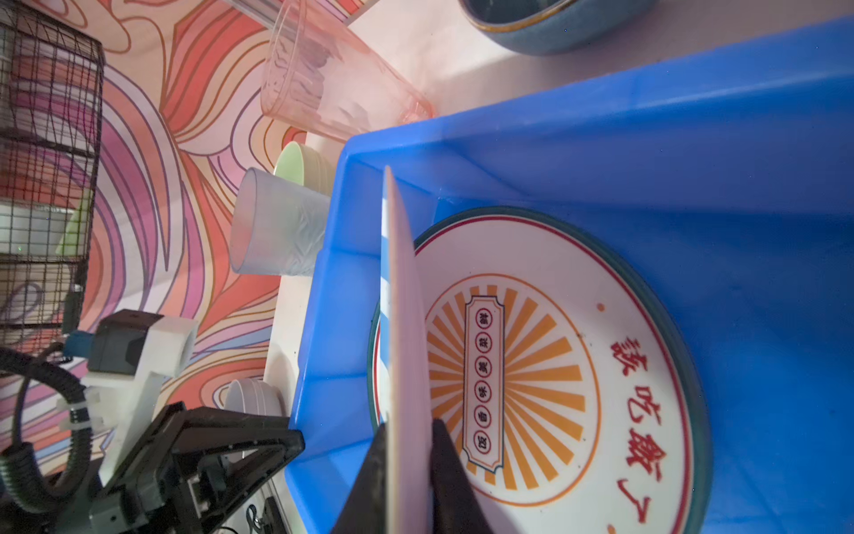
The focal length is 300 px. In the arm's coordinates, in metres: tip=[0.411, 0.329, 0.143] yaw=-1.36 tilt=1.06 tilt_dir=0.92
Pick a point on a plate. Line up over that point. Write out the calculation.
Plate: at (567, 395)
Spot straight below the gripper: (549, 399)
Gap right in the image ≈ 0.010 m
Gap up in the image ≈ 0.002 m
Image right, in the arm's axes = (cos(yaw), sin(yaw)) = (cos(-1.36), sin(-1.36)) = (0.209, -0.978)
Image up, in the arm's axes = (-sin(yaw), cos(yaw)) = (0.978, 0.209)
Move = gap right × image right + gap up × image up = 0.010 × (0.209, -0.978) + 0.002 × (0.978, 0.209) = (0.004, -0.009) m
New position = tip + move = (0.411, 0.329) + (0.004, -0.009) = (0.415, 0.320) m
Distance to move = √(0.004² + (-0.009)²) = 0.010 m
Lined up already (within 0.02 m)? 0.010 < 0.02, so yes
